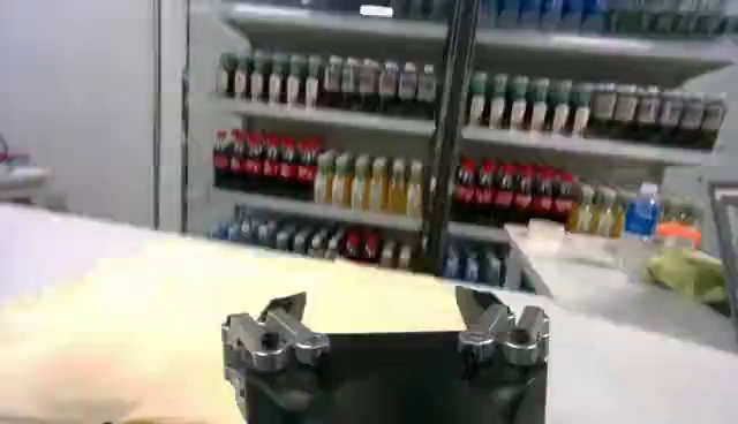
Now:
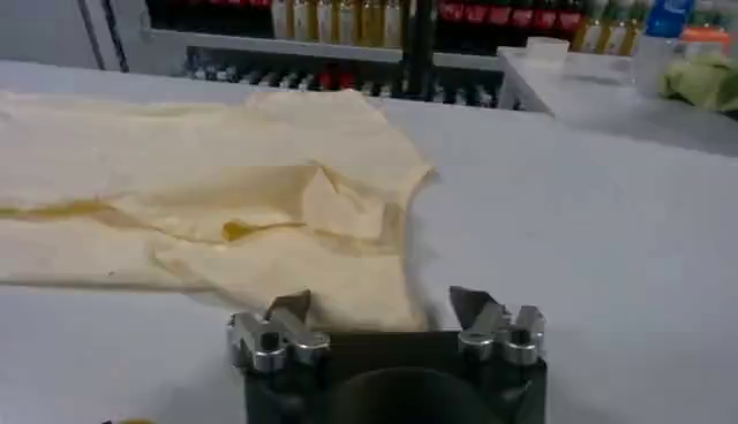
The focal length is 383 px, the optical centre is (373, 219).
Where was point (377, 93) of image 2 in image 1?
[398, 254]
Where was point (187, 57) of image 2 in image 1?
[235, 211]
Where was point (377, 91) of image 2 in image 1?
[397, 251]
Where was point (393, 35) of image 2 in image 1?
[415, 207]
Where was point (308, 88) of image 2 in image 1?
[337, 246]
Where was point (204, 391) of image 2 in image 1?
out of view
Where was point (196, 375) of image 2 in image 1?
out of view
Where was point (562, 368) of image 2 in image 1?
out of view
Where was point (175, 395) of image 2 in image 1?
out of view
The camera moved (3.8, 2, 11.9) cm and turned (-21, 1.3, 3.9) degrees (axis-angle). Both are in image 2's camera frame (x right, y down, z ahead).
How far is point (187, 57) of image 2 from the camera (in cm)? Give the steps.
Same point in image 1: (235, 211)
Lens distortion: small
With the camera's turn undone = (235, 211) rotated by (21, -1.3, -3.9) degrees = (209, 73)
Parallax in x = 209 - 187 = 22 px
Pixels from centre = 209 - 373 = -164 px
Depth = (focal length * move right - pixels from centre * move ahead) / parallax = (383 * 3.8 - (-164) * 11.9) / 22 = (1455.4 - (-1951.6)) / 22 = 3407 / 22 = 154.9 cm
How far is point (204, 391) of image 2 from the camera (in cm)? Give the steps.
Same point in image 1: out of view, so can't triangulate
Estimated depth ≈ 18.1 cm
